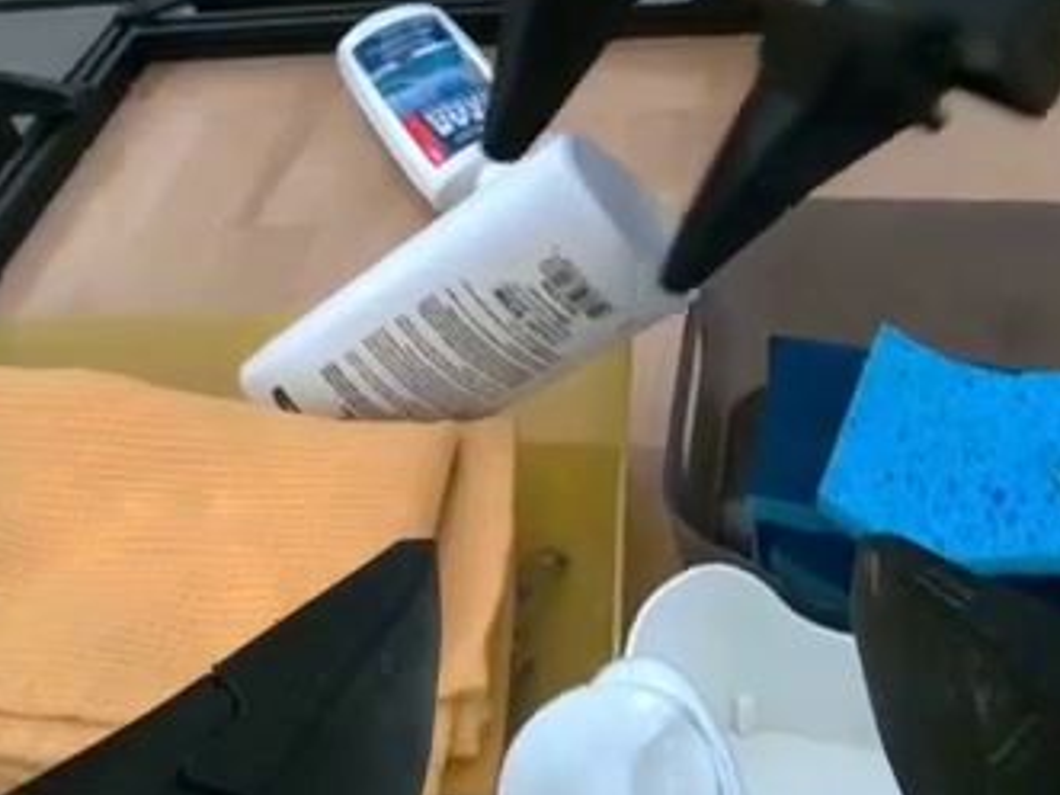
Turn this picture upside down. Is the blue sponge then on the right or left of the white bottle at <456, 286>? left
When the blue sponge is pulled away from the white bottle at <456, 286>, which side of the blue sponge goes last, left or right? left
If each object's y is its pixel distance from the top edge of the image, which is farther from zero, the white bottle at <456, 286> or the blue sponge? the blue sponge
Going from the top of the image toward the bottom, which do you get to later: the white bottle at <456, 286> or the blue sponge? the blue sponge
